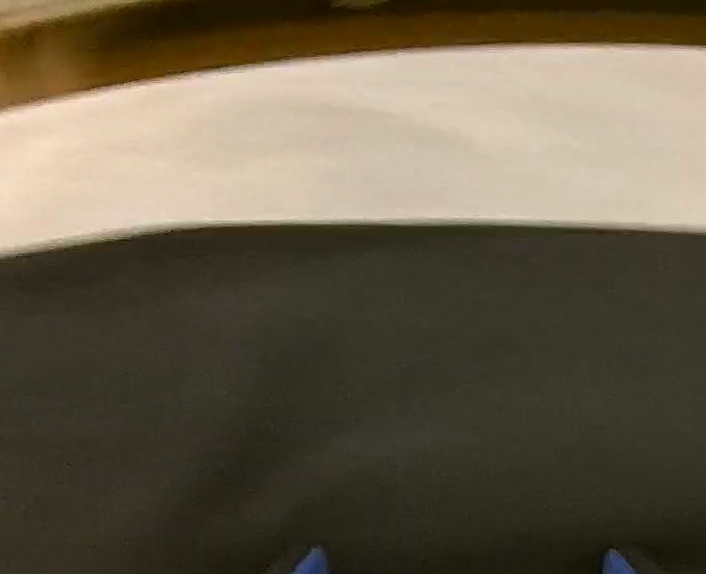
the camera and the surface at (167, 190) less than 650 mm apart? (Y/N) Y
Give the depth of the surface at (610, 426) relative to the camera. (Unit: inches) Roughly 6 in.
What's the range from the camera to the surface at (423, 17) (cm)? I'd estimate 142 cm.
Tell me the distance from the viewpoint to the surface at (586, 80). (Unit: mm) The camera is 284 mm from the surface at (586, 80).
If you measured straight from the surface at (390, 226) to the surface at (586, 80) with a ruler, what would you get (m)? Best guess: 0.12 m.
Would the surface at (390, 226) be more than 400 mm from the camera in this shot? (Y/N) N
